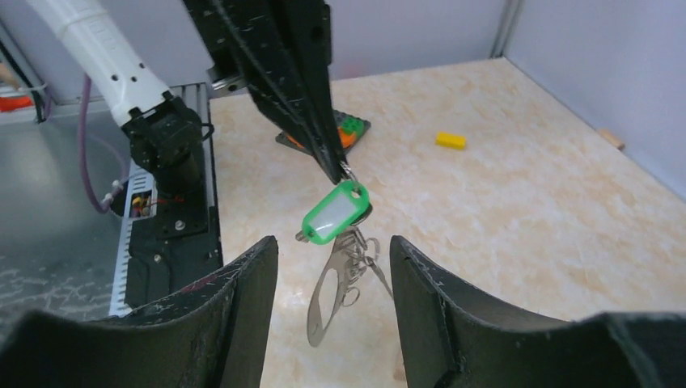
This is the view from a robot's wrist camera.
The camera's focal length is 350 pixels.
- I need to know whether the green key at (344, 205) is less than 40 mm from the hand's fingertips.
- no
